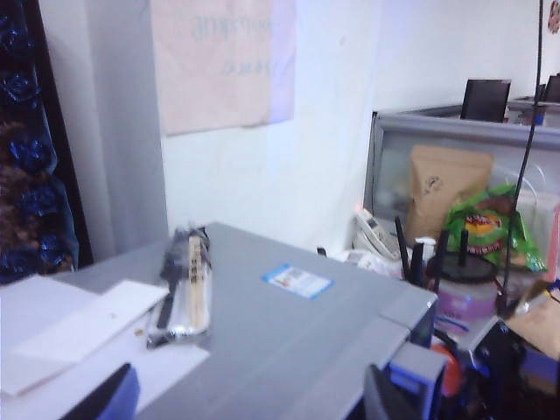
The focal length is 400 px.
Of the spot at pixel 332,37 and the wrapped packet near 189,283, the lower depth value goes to the wrapped packet near 189,283.
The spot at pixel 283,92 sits 74.0 centimetres from the camera.
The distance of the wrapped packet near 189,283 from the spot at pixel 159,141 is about 27.7 centimetres.
